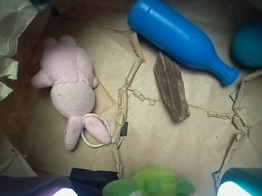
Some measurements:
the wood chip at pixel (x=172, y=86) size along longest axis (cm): 6.6
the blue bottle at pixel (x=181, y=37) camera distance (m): 0.150
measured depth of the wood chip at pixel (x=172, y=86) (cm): 16.2
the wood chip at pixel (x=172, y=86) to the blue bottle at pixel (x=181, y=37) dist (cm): 4.1
